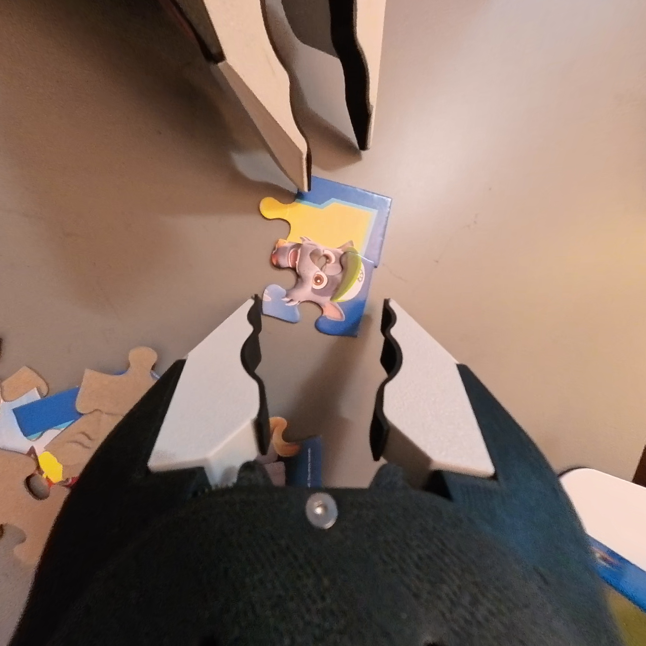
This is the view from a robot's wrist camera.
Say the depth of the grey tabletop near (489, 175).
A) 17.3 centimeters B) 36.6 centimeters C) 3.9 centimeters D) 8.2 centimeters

A)

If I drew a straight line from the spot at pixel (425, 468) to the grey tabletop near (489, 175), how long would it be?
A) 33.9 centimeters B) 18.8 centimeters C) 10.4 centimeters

B)

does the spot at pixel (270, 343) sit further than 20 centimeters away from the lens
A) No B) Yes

A)

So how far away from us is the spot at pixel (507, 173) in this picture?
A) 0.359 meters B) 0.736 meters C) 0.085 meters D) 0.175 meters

D)

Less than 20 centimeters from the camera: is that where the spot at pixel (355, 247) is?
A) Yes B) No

A)

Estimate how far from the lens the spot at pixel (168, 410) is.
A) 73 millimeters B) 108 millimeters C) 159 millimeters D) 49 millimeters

A)

